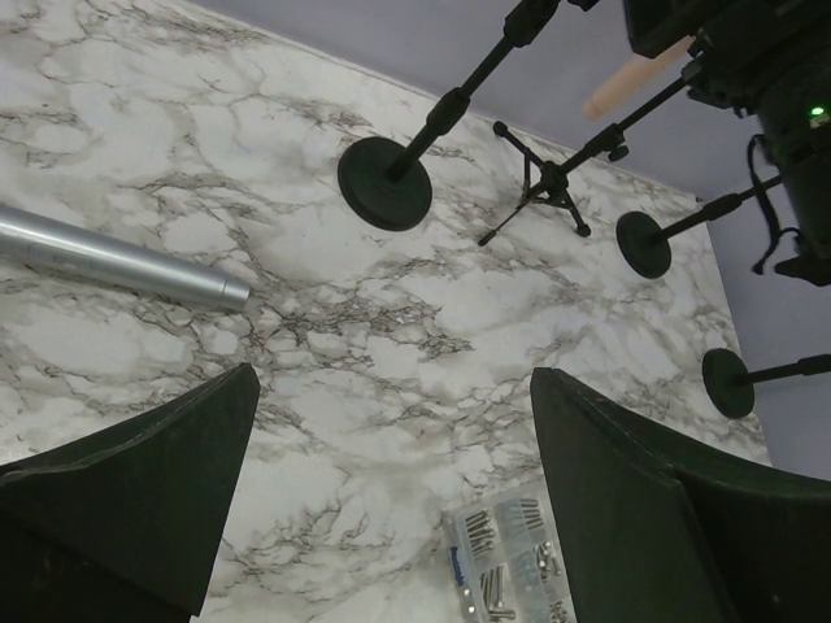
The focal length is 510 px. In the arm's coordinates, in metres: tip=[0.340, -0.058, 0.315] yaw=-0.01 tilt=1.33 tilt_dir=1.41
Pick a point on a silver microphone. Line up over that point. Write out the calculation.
Silver microphone: at (39, 240)
Spot straight below the gripper: (215, 480)
Gap right in the image ≈ -0.144 m
Gap up in the image ≈ 0.146 m
Image right, in the arm's axes = (cos(yaw), sin(yaw)) = (cos(-0.01), sin(-0.01)) = (1.000, -0.010)
Image up, in the arm's axes = (-sin(yaw), cos(yaw)) = (0.010, 1.000)
Move = gap right × image right + gap up × image up = -0.144 × (1.000, -0.010) + 0.146 × (0.010, 1.000) = (-0.143, 0.147) m
Goal = tip + move = (0.340, -0.058) + (-0.143, 0.147) = (0.197, 0.089) m
Distance to move = √((-0.143)² + 0.147²) = 0.205 m
Lined up already (within 0.02 m)? 0.205 ≥ 0.02, so no
